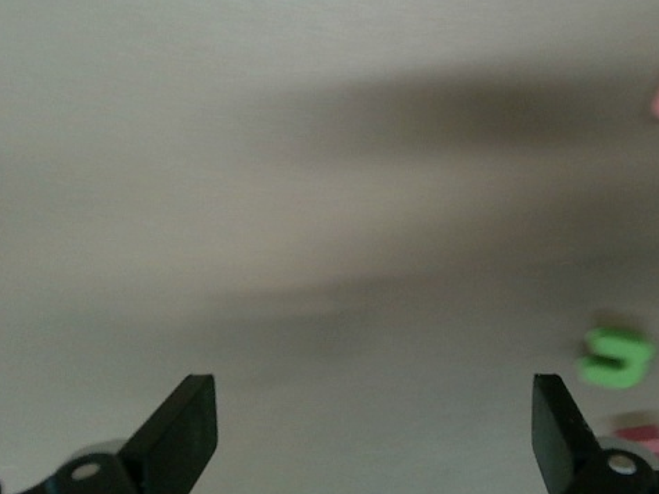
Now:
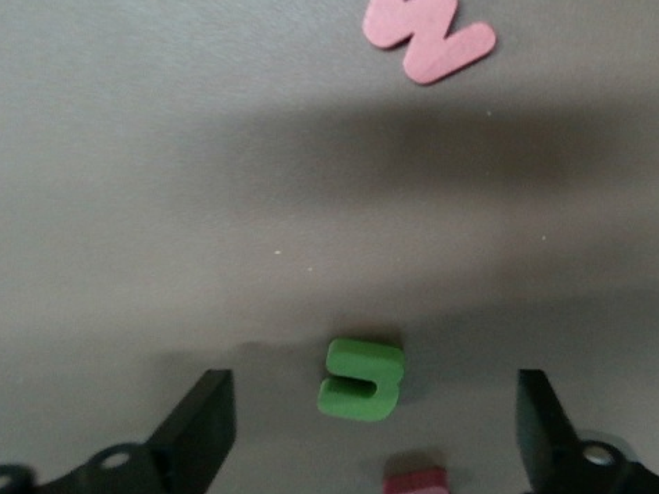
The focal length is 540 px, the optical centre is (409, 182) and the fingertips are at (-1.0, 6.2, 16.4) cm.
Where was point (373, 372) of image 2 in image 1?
[625, 354]
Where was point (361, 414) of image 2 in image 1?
[610, 382]
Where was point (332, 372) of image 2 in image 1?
[592, 352]
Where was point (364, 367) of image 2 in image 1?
[618, 349]
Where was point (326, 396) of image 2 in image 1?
[584, 368]
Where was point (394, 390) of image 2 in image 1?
[640, 367]
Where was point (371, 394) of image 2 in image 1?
[620, 369]
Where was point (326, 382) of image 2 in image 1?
[586, 358]
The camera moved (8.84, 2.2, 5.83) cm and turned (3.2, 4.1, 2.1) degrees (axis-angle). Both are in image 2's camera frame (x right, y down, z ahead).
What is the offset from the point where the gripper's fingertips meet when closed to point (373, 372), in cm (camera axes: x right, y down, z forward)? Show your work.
In image 1: (625, 354)
Lens distortion: small
Corrected for the turn = (625, 354) rotated by (-3.2, -4.1, -2.1) degrees = (592, 376)
Disparity in x = 592 - 373 = 219 px
Pixels from centre = 592 - 409 = 183 px
Depth = (focal length × move right - pixels from centre × move ahead) / disparity = (540 × 8.84 - 183 × 5.83) / 219 = (4773.6 - 1066.89) / 219 = 3706.71 / 219 = 16.9 cm
Right of the camera = (x - centre x) × depth / focal length = (373 - 409) × 16.9 / 540 = -1.1 cm
Down from the camera = (y - centre y) × depth / focal length = (372 - 182) × 16.9 / 540 = 5.9 cm
Offset = (right, down, depth) - fingertips = (-1.1, 5.9, 16.9) - (-1.0, 6.2, 16.4) = (-0.1, -0.3, 0.5) cm
Is that point where the fingertips would close? yes
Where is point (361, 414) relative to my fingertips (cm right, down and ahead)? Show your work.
In image 1: (610, 382)
Lens distortion: small
Corrected for the turn = (610, 382) rotated by (-3.2, -4.1, -2.1) degrees = (579, 405)
Disparity in x = 579 - 361 = 218 px
Pixels from centre = 579 - 409 = 170 px
Depth = (focal length × move right - pixels from centre × move ahead) / disparity = (540 × 8.84 - 170 × 5.83) / 218 = (4773.6 - 991.1) / 218 = 3782.5 / 218 = 17.4 cm
Right of the camera = (x - centre x) × depth / focal length = (361 - 409) × 17.4 / 540 = -1.5 cm
Down from the camera = (y - centre y) × depth / focal length = (414 - 182) × 17.4 / 540 = 7.5 cm
Offset = (right, down, depth) - fingertips = (-1.5, 7.5, 17.4) - (-1.0, 6.2, 16.4) = (-0.5, 1.3, 1.0) cm
Is that point where the fingertips would close? maybe
